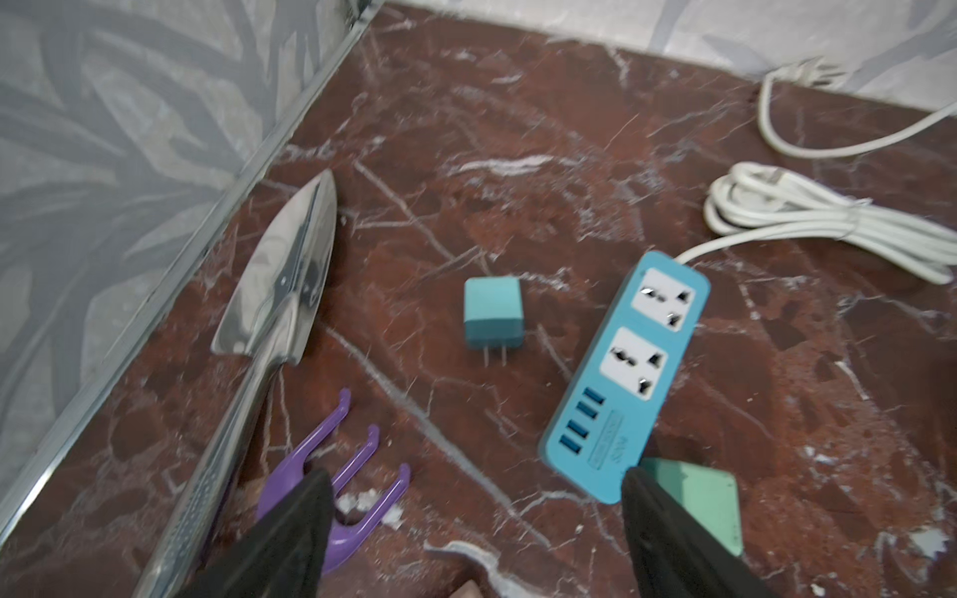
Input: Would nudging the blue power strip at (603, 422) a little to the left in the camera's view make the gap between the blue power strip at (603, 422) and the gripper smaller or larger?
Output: smaller
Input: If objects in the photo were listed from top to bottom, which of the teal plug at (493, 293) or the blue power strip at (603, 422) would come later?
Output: the blue power strip
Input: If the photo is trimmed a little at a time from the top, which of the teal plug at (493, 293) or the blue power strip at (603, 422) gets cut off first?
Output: the teal plug
